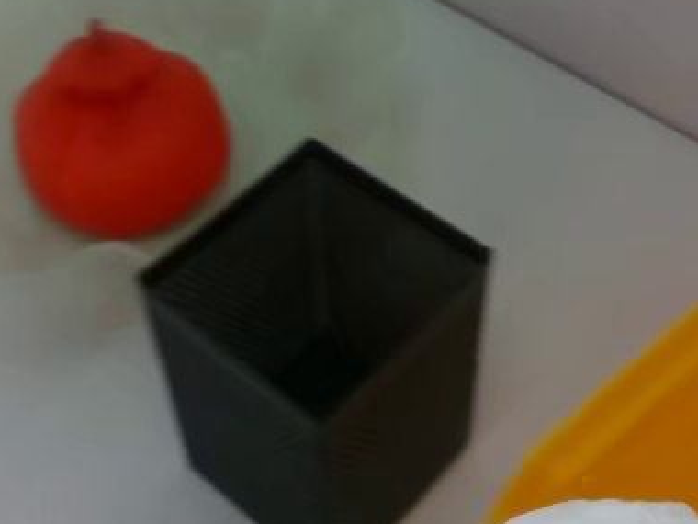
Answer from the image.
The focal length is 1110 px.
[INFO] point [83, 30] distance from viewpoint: 0.51 meters
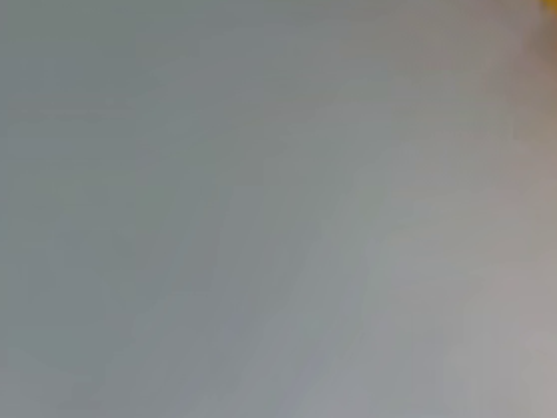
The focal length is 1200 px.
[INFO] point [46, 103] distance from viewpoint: 0.30 meters
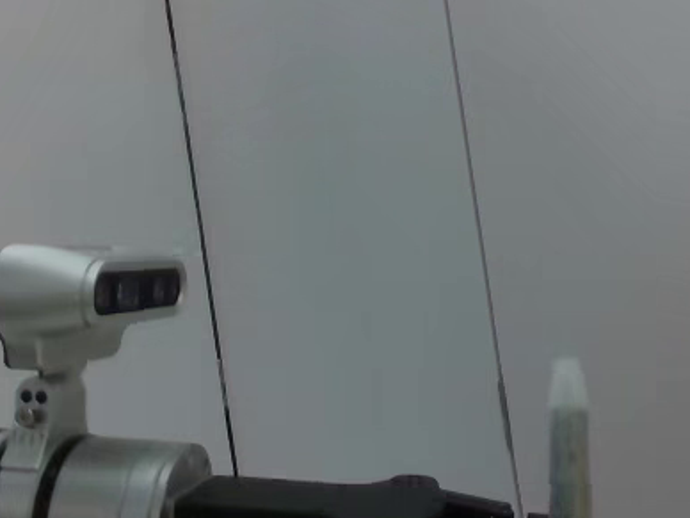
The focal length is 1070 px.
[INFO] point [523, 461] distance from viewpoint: 0.71 meters
